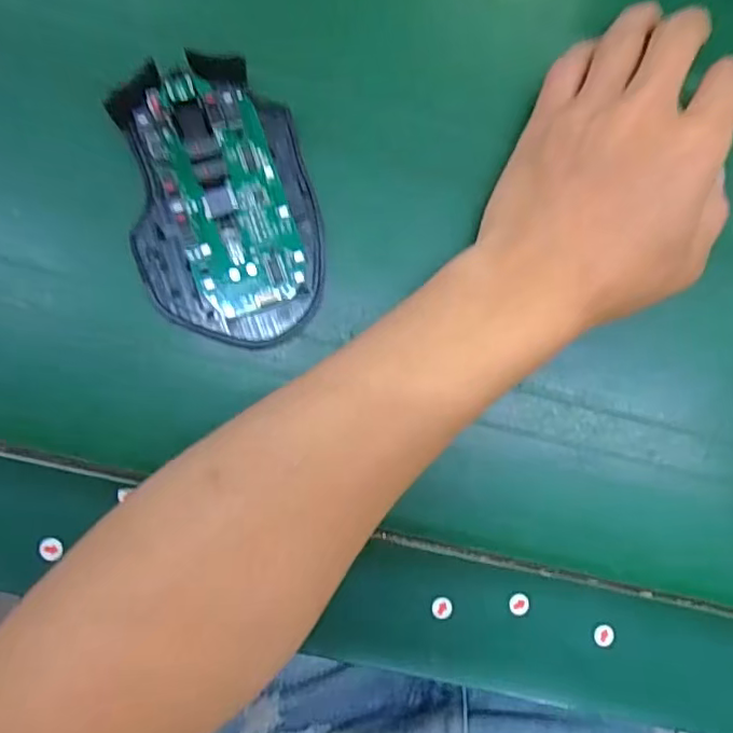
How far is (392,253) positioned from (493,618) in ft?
0.527

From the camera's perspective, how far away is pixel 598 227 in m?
0.223

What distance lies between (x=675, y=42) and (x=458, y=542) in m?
0.215

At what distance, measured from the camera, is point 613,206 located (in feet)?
0.732

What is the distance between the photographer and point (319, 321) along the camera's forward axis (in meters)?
0.257

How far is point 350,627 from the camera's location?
9.85 inches

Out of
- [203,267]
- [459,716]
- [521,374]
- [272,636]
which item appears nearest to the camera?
[272,636]

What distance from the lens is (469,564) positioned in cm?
25.5

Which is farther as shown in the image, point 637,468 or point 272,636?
point 637,468

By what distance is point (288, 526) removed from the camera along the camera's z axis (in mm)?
191

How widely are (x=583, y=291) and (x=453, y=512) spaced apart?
0.105 meters

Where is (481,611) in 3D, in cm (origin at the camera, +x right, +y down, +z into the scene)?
(4.7, 10.0, 25.2)

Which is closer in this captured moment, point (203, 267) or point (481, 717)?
point (203, 267)

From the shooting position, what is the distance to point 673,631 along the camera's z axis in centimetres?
26.3

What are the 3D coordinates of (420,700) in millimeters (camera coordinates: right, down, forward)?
(36, 218, 403)

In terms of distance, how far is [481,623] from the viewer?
0.251 m

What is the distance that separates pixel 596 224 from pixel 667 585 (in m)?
0.160

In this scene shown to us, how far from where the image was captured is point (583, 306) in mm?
223

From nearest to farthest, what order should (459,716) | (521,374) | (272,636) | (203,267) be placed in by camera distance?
(272,636) < (521,374) < (203,267) < (459,716)

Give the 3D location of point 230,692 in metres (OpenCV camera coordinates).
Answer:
(-0.043, 0.102, 0.193)

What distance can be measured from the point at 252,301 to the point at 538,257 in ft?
0.367

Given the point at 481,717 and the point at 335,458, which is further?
the point at 481,717

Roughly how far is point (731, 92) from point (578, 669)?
234mm
